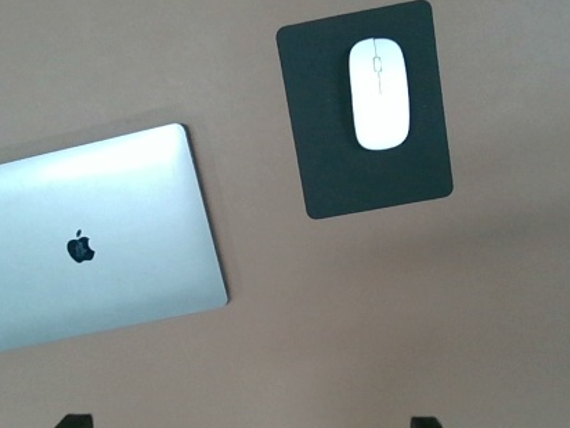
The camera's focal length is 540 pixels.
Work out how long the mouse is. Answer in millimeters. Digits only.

114

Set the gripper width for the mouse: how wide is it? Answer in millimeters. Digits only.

57

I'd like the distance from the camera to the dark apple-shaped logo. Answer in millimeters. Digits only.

613

